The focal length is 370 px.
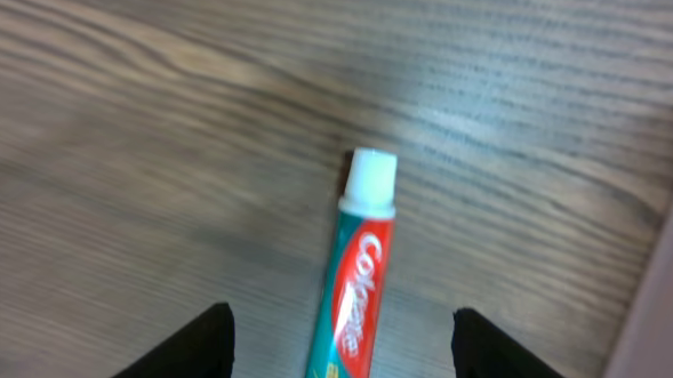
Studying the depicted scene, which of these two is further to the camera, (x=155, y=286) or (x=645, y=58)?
(x=155, y=286)

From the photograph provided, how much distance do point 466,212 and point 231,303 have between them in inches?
4.17

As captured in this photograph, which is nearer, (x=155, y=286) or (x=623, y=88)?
(x=623, y=88)

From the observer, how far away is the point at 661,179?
0.140m

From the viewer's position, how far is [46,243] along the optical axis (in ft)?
0.539

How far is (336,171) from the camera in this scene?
15.0 cm

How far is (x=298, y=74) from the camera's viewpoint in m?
0.147

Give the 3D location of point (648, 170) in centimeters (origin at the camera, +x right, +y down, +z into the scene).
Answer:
(12.2, -0.7, 14.0)

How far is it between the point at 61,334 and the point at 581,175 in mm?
233

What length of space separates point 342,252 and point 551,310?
9.0 centimetres

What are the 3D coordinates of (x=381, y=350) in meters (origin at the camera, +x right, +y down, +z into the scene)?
(0.019, 0.069, 0.157)

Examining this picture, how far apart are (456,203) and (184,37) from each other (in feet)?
0.417

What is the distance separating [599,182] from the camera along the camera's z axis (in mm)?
142

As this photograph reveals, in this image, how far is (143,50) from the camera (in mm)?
151

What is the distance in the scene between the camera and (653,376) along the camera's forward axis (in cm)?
14.6

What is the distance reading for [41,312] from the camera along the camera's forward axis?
169 mm

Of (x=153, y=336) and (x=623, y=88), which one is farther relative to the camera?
(x=153, y=336)

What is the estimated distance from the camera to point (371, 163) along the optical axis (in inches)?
5.47

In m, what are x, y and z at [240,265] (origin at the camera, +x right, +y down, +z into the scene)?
(-0.040, 0.032, 0.158)

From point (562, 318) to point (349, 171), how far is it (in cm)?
10.7

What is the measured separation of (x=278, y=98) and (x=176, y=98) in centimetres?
4.2
